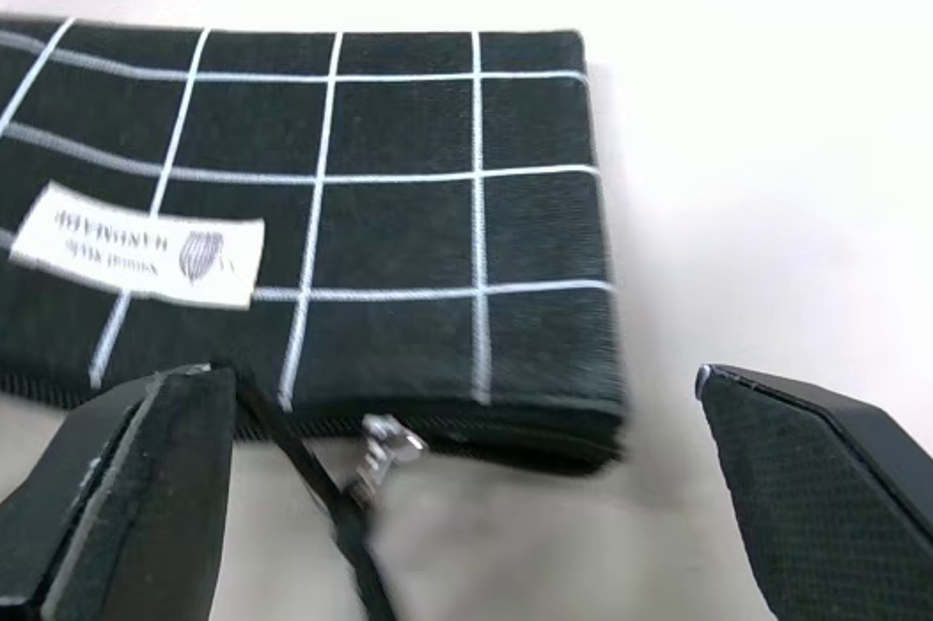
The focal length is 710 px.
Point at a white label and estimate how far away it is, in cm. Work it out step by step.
Pixel: (188, 261)
Edge pixels: (22, 226), (258, 268)
Apparent size = sqrt((258 - 22)^2 + (268 - 226)^2) = 240 px
Physical size: about 5.3 cm
Depth = focal length * physical size / apparent size = 710 * 5.3 / 240 = 15.7 cm
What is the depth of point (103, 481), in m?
0.063
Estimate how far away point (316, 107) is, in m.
0.176
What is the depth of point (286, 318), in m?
0.142
